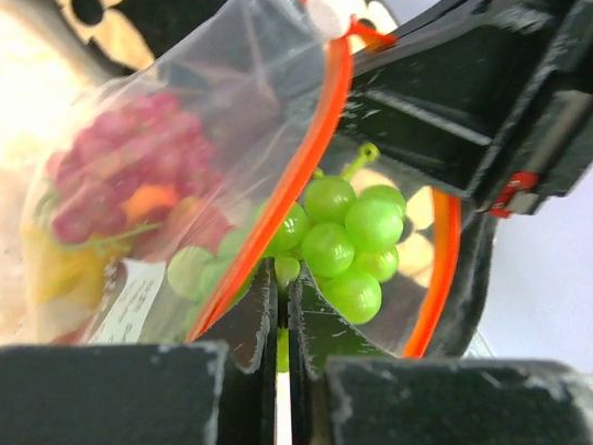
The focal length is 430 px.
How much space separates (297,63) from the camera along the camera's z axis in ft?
0.505

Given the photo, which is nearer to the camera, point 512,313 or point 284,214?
point 284,214

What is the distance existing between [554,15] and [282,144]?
9.1cm

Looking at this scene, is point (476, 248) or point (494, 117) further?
point (476, 248)

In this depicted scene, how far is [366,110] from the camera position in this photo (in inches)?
6.36

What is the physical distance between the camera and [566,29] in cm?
12.2

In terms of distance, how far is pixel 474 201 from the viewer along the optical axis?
159mm

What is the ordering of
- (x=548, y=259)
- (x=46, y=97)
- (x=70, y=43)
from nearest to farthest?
(x=46, y=97) < (x=70, y=43) < (x=548, y=259)

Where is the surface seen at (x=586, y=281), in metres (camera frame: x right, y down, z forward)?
(0.427, 0.087, 0.639)

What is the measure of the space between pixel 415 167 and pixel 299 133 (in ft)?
0.154

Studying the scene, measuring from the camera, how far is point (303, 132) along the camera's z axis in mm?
150

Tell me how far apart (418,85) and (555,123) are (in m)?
0.045

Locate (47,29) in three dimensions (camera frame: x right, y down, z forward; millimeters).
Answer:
(-243, -189, 404)

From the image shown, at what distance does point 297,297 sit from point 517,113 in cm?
9.5

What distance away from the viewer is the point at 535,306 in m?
0.692

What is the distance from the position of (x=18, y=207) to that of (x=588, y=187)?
67.8cm

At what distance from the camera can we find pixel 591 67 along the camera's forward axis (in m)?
0.127

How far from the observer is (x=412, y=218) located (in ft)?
1.414

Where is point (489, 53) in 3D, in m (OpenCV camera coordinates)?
(0.063, -0.055, 0.140)

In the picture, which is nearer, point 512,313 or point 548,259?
point 548,259

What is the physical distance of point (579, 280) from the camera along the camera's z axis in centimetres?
64.4

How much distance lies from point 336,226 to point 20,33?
0.398 meters

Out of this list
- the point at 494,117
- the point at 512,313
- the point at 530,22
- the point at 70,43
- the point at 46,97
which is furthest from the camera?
the point at 512,313
